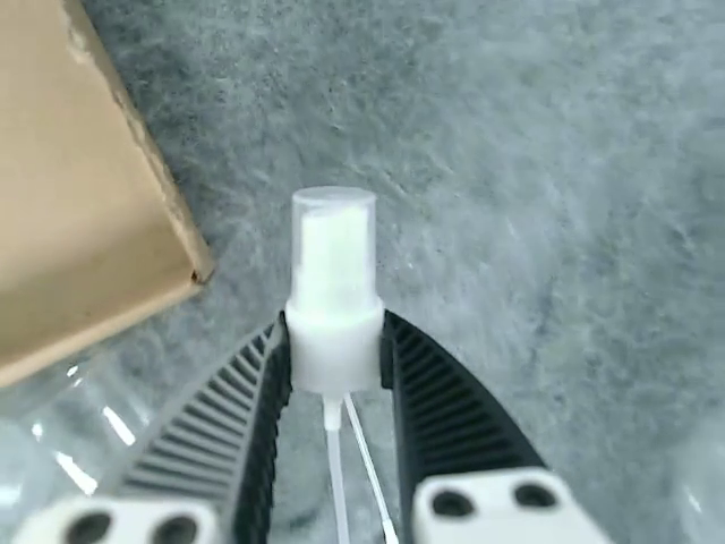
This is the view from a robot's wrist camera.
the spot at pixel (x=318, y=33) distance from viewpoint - 19.1 centimetres
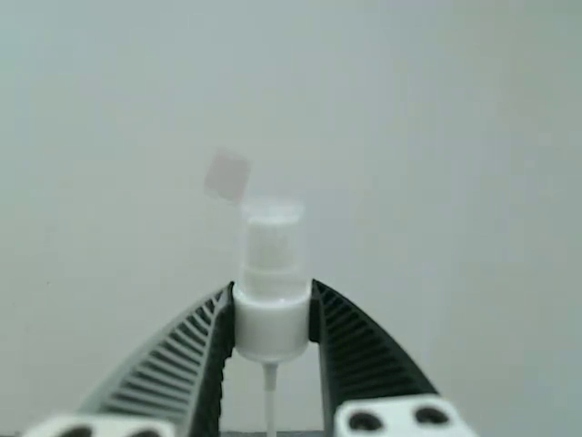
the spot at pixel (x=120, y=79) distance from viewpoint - 41.6 centimetres
